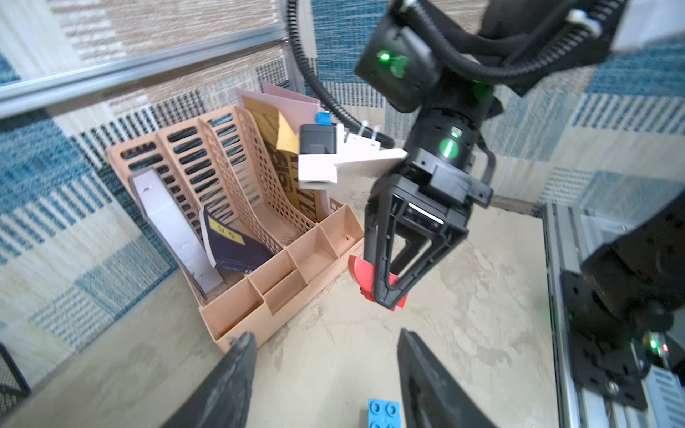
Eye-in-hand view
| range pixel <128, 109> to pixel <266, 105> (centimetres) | 25 |
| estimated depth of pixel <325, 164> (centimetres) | 18 |
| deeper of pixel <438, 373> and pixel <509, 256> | pixel <509, 256> |
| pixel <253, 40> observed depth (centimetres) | 58 |
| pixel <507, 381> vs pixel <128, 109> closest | pixel <507, 381> |
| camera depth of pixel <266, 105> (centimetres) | 44 |
